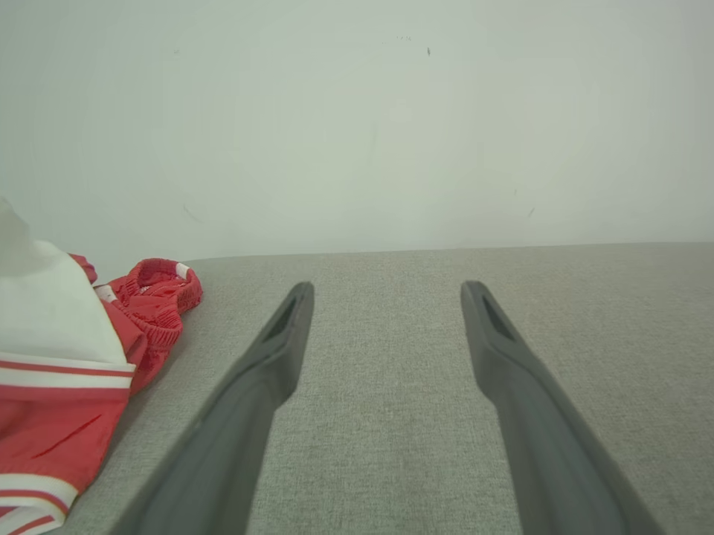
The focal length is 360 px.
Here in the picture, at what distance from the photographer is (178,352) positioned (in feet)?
1.048

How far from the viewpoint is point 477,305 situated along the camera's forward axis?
9.2cm

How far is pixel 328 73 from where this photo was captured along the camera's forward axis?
563 mm

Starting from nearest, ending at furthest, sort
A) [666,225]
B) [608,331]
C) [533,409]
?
[533,409] → [608,331] → [666,225]

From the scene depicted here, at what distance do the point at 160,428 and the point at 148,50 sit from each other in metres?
0.575

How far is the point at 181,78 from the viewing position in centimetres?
58.0

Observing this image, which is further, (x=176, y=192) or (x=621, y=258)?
(x=176, y=192)

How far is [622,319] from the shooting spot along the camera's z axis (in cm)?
30.1

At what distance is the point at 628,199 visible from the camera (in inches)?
23.82

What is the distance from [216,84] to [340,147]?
0.213 meters

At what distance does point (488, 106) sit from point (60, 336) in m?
0.601

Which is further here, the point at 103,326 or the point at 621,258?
the point at 621,258

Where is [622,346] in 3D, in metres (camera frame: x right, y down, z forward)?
(0.219, 0.065, 0.270)

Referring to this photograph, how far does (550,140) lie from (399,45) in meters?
0.288

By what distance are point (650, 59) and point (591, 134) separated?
13.2cm

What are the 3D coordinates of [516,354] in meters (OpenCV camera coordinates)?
(0.036, 0.019, 0.076)

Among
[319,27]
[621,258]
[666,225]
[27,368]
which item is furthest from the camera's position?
[666,225]

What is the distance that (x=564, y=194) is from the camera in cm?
61.2

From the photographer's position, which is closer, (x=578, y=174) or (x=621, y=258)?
(x=621, y=258)

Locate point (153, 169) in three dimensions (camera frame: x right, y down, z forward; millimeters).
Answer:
(-351, -171, 646)

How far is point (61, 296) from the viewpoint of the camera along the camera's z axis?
0.247 m

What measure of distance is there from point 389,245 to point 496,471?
1.657 feet

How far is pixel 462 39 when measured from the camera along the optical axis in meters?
0.529
